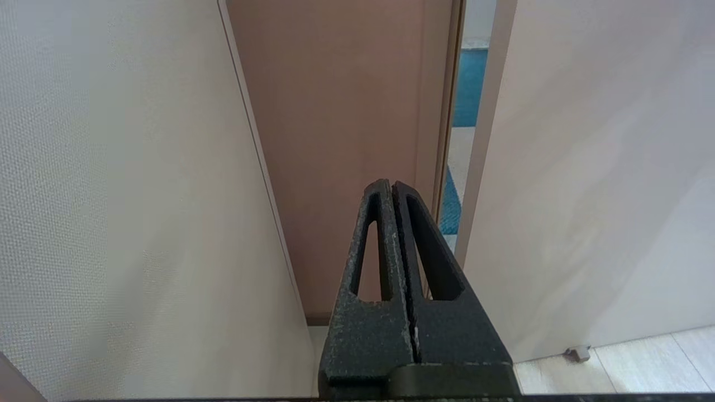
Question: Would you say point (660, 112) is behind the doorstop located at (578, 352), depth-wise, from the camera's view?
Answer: No.

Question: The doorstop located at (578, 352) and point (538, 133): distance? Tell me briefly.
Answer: The Euclidean distance from the doorstop located at (578, 352) to point (538, 133) measures 64.6 centimeters.

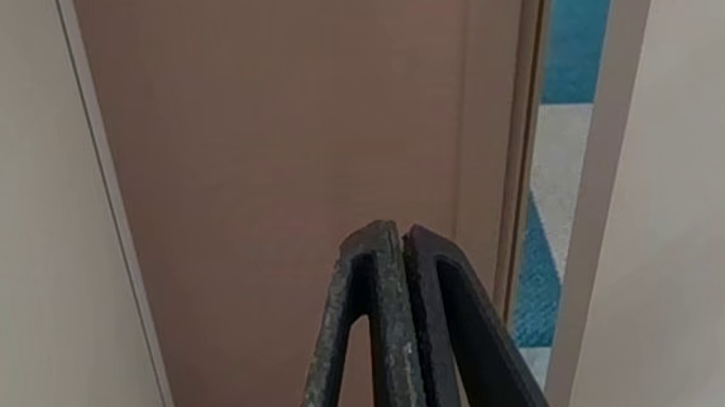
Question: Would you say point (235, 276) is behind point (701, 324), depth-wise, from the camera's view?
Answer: Yes.

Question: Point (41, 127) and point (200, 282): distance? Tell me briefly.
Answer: The Euclidean distance from point (41, 127) to point (200, 282) measures 26.9 centimeters.

